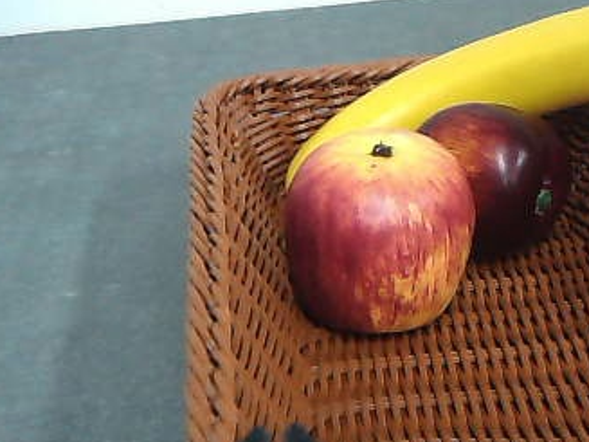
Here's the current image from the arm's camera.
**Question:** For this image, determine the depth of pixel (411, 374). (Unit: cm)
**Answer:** Somewhere near 29.3 cm.

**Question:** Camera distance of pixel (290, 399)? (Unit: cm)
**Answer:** Roughly 27.0 cm.

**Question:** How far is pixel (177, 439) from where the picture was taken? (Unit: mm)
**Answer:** 281 mm from the camera.

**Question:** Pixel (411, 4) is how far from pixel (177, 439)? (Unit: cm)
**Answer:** Estimated: 50.6 cm.

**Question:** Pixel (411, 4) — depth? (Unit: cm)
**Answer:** Estimated at 69.5 cm.

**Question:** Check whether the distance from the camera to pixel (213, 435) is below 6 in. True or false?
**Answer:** False

